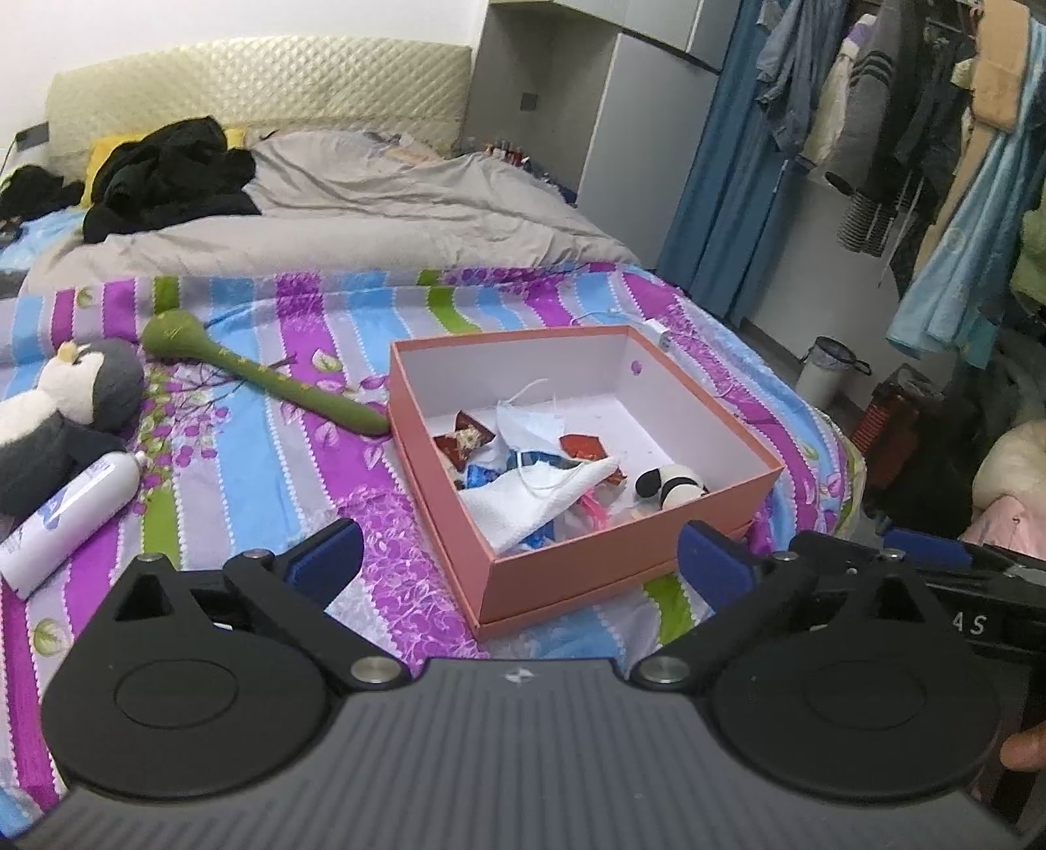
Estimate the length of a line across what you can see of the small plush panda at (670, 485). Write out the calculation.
Actual span ≈ 7.3 cm
Edges: (638, 496), (699, 476)
Apparent span = √((699 − 638)² + (496 − 476)²) = 64 px
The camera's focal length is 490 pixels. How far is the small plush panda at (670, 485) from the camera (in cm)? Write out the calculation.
Distance from the camera = focal length × actual span ÷ apparent span = 490 × 7.3 ÷ 64 = 55.9 cm
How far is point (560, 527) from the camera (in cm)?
49.4
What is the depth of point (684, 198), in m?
2.364
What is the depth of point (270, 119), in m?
1.485
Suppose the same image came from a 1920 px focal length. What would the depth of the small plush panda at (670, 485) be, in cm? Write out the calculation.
Distance from the camera = focal length × actual span ÷ apparent span = 1920 × 7.3 ÷ 64 = 219.0 cm
